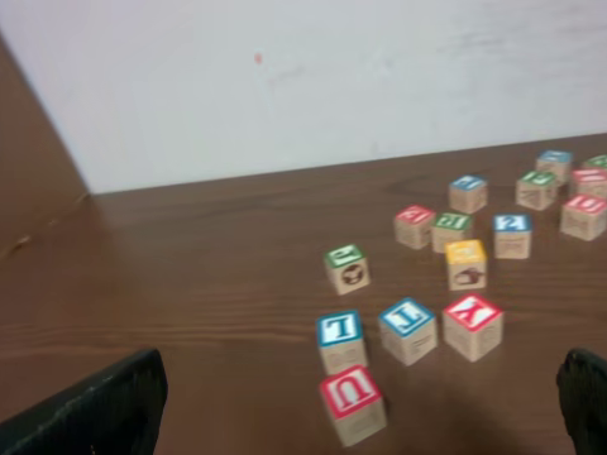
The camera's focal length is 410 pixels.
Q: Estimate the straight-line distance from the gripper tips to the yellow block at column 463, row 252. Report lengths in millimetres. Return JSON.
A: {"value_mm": 268}
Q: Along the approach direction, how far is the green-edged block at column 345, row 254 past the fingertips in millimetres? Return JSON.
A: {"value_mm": 252}
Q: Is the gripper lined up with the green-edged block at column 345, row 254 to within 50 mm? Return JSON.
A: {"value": false}
